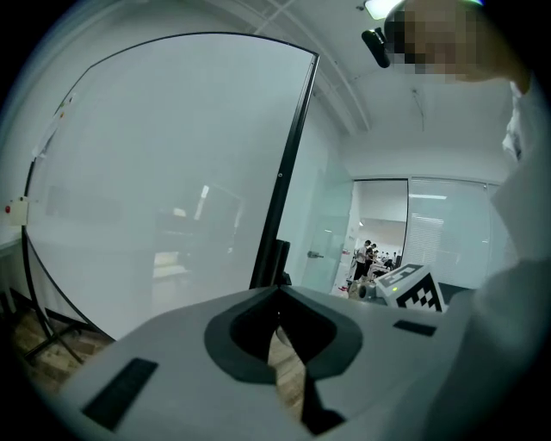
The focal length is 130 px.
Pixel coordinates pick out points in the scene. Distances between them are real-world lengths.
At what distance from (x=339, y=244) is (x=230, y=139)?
182.3cm

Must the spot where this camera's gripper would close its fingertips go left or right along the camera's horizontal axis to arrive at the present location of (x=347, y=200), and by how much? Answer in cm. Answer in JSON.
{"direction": "right", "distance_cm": 106.3}

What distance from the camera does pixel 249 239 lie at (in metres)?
1.084

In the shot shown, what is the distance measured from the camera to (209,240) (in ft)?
2.902

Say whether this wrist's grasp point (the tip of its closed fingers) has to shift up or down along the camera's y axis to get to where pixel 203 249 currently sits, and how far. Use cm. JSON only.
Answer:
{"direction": "down", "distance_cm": 15.7}

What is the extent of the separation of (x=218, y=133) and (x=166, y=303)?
4.363 feet

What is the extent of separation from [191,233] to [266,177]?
76.6cm

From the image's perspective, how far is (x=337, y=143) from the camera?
1.931 meters

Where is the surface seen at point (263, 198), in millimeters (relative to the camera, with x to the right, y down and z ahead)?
(-111, -193, 1129)

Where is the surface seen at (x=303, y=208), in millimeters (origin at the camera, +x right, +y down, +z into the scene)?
(309, -128, 1420)

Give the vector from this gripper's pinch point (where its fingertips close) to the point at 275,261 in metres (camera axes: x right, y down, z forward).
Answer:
(-0.009, 0.005, 0.070)

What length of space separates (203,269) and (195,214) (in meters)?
0.409

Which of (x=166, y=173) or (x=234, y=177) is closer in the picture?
(x=166, y=173)

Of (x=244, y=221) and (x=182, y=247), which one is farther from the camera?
(x=244, y=221)

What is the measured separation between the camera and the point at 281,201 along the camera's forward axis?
7.44 inches

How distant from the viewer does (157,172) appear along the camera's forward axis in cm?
62.0

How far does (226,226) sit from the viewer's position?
3.147 feet

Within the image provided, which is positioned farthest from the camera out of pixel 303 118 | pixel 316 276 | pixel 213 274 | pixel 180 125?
pixel 316 276

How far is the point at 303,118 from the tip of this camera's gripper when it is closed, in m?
0.260

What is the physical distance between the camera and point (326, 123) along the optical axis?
1.720 meters

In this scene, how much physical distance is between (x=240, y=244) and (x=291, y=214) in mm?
583

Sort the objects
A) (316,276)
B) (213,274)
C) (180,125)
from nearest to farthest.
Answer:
(180,125) → (213,274) → (316,276)

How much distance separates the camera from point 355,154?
1.875 meters

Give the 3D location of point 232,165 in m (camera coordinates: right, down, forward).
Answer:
(-0.336, -0.421, 0.931)

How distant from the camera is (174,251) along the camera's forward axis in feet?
2.406

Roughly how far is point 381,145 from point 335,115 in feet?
3.105
